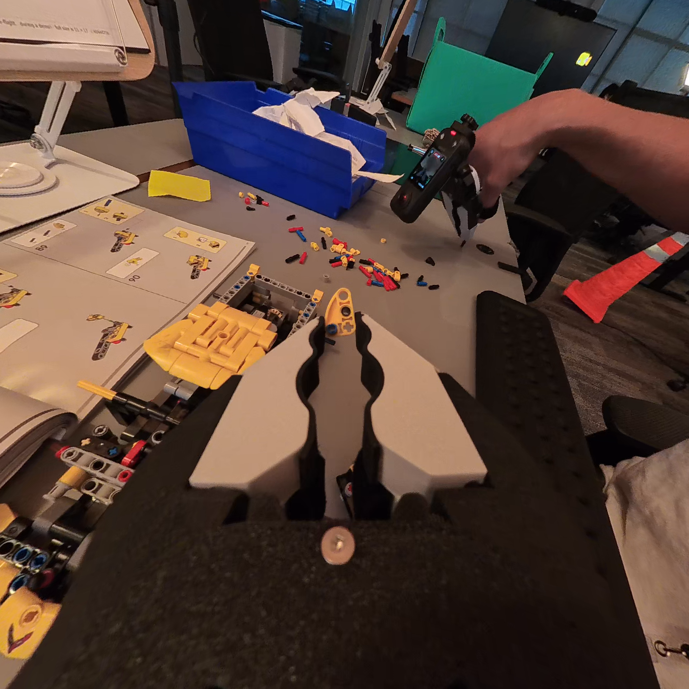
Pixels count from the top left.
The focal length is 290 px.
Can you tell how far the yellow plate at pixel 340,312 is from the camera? 14.0 centimetres
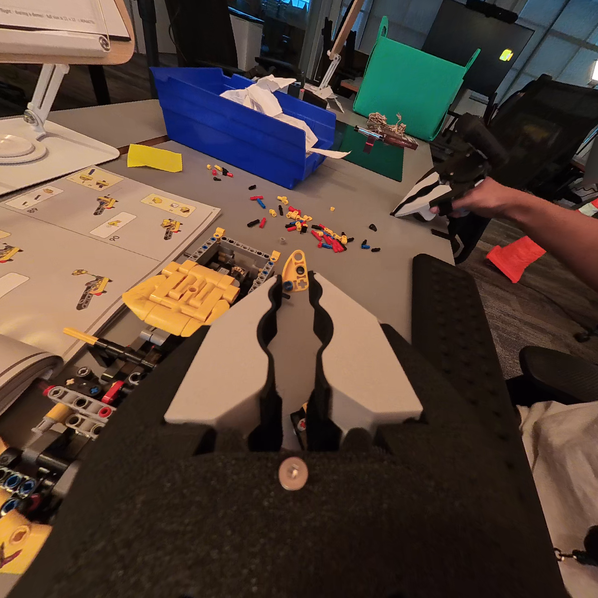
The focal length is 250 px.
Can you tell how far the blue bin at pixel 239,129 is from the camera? 42.4 centimetres
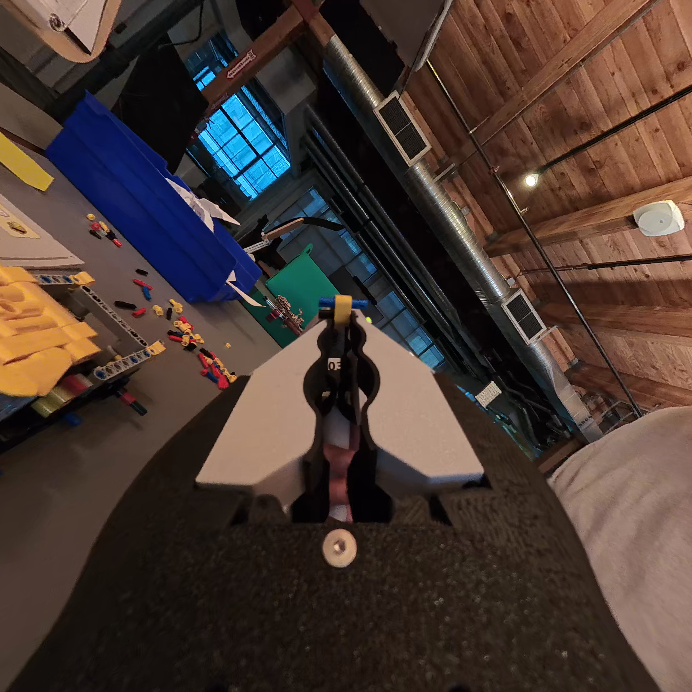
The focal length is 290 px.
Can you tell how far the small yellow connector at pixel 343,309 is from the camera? 14.0 centimetres
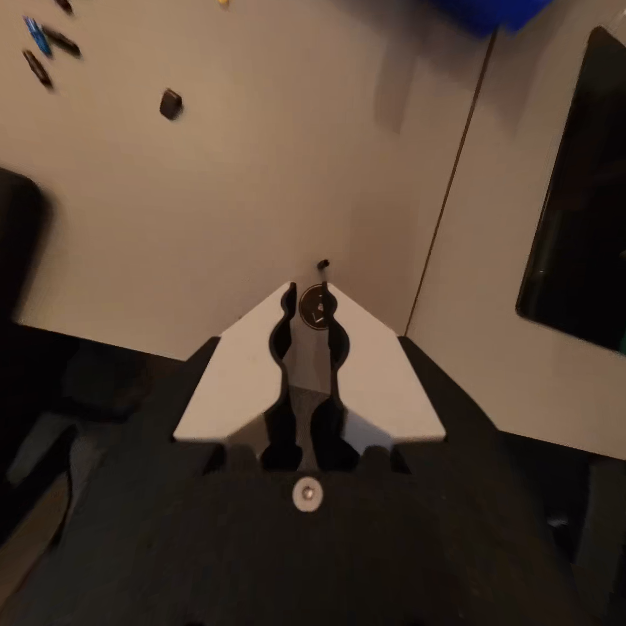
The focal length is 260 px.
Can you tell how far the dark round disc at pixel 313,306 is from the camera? 19.9 centimetres
